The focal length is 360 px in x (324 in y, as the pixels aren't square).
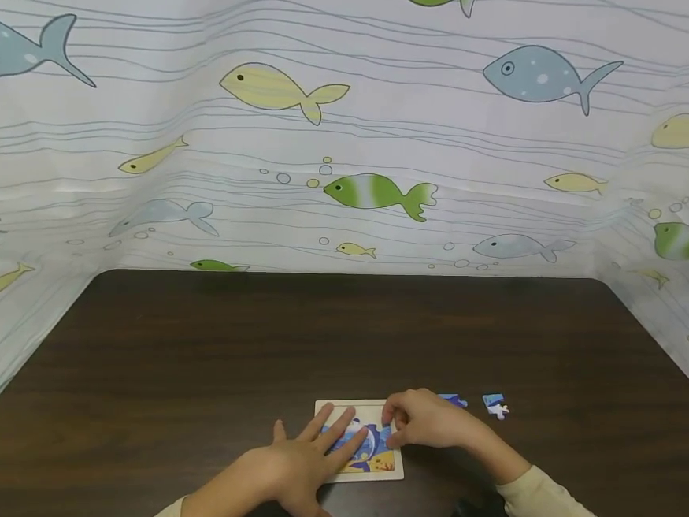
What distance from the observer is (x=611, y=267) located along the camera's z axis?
0.67 m

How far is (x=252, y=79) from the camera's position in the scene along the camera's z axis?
436 mm

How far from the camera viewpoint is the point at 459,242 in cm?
60.9

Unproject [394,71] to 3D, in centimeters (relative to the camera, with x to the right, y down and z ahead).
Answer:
(6.0, -24.4, 42.9)

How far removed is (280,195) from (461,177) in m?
0.27

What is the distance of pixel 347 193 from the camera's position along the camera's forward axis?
0.56 meters

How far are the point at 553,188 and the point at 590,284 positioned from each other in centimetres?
37.8

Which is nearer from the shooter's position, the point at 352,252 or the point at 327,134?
the point at 327,134

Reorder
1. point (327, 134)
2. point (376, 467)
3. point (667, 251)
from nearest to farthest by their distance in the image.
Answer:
point (376, 467), point (327, 134), point (667, 251)

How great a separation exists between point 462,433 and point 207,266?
51.9 centimetres

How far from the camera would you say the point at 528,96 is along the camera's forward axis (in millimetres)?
444

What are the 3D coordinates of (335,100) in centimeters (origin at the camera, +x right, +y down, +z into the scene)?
(-1.1, -21.2, 44.7)

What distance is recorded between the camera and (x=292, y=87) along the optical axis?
434 mm

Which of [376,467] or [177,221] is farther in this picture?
[177,221]

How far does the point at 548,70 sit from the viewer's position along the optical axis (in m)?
0.42

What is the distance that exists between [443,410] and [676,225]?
1.648 ft

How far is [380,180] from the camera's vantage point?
54.8 cm

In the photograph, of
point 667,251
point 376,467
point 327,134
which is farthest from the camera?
point 667,251

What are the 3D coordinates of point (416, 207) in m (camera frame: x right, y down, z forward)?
(0.113, -0.090, 0.569)

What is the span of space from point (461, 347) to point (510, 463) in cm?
23.4

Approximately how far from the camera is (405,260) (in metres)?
0.65

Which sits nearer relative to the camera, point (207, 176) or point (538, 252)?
point (207, 176)

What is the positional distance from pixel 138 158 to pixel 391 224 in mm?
358
